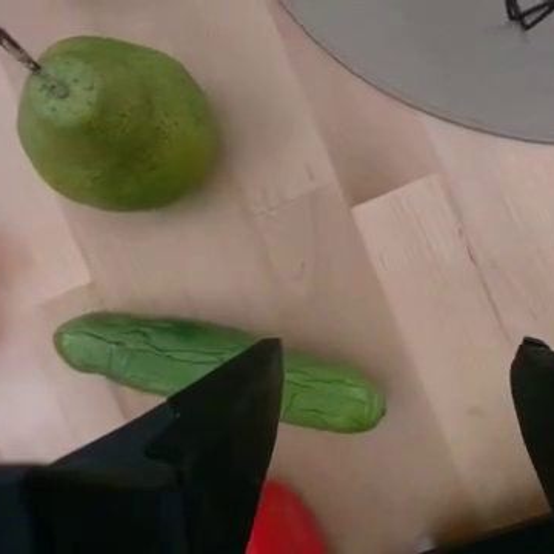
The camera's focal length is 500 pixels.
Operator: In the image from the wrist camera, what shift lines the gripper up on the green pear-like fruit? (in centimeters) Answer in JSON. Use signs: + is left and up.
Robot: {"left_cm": 9.5, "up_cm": 4.2}
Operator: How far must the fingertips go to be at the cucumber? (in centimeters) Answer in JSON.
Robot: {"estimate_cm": 14.7}
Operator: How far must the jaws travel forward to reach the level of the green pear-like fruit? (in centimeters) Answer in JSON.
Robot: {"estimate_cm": 9.1}
